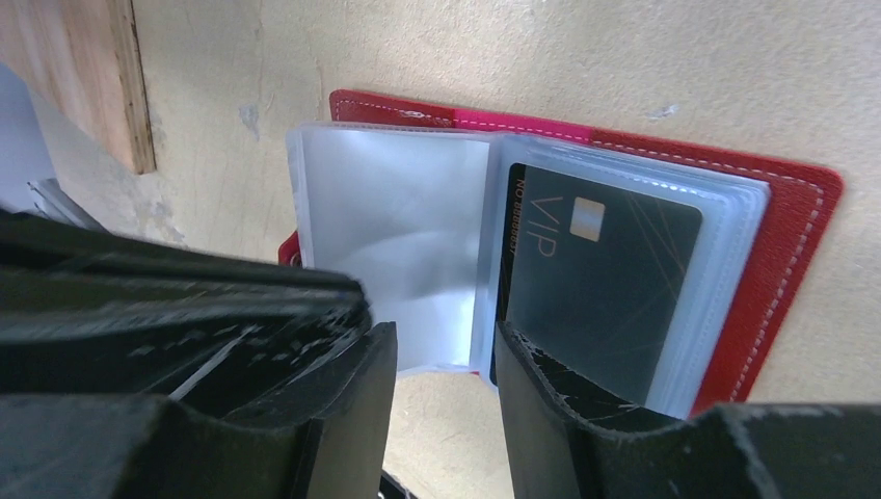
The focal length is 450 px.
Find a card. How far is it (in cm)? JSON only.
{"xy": [601, 239], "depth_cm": 12.2}
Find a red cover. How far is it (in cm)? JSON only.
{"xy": [805, 184], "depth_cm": 10.3}
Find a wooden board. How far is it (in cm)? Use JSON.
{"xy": [69, 38], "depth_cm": 28.1}
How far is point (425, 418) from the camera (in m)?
0.226
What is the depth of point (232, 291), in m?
0.101
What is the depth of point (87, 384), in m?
0.083
